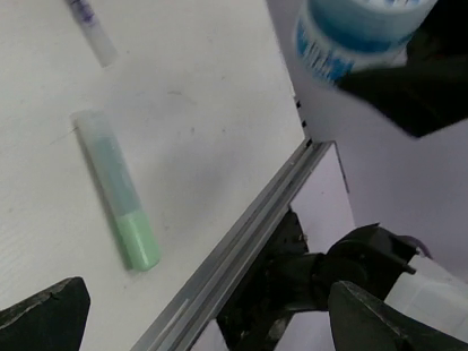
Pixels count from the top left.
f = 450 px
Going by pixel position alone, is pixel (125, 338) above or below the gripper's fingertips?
Below.
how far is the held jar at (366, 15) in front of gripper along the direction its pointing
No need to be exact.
0.14 m.
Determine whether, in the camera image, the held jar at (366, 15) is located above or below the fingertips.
Above.
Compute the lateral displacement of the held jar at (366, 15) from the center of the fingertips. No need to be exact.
0.07 m right.
